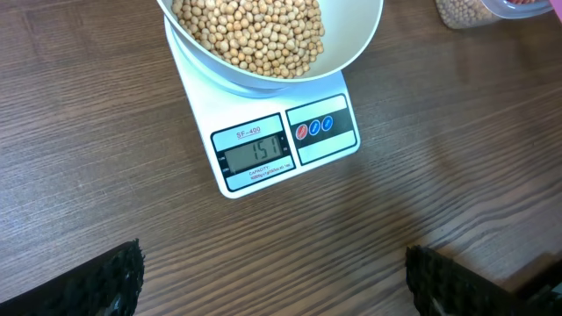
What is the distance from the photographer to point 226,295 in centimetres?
25.7

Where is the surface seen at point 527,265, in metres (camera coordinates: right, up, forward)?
(0.326, -0.142, 0.375)

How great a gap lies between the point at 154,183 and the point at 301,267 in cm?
16.0

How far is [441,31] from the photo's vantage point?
0.363m

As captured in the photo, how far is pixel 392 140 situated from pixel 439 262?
0.261 meters

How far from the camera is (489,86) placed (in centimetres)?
38.1

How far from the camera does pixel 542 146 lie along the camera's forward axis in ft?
1.323

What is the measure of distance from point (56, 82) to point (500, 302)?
303 millimetres

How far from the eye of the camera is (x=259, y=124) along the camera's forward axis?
258 millimetres

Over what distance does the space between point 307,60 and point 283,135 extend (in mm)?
70

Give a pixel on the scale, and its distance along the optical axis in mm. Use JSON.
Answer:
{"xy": [338, 151], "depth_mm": 287}

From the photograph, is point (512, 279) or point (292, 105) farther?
point (512, 279)

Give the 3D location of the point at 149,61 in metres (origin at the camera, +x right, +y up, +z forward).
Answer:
(-0.119, 0.088, 0.254)

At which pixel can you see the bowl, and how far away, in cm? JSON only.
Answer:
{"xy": [360, 35], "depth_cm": 21.1}

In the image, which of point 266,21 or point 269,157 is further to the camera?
point 269,157

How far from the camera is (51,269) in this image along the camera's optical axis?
0.220 metres

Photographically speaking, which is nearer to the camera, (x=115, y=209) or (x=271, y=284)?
(x=115, y=209)

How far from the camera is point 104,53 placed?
0.798ft

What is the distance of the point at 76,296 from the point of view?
0.066 m
